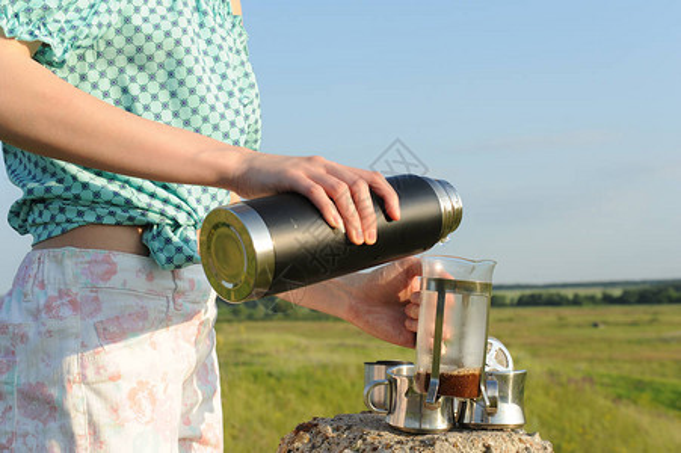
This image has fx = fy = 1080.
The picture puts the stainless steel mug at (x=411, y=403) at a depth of 109.7 centimeters.
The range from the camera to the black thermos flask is 86.4 centimeters.
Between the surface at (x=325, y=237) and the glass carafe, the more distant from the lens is the glass carafe.
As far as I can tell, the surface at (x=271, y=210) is 84.6 centimeters from the camera.
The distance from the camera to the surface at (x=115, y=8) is 94.9 centimeters.
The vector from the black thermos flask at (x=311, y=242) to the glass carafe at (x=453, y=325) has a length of 26.2 centimeters.
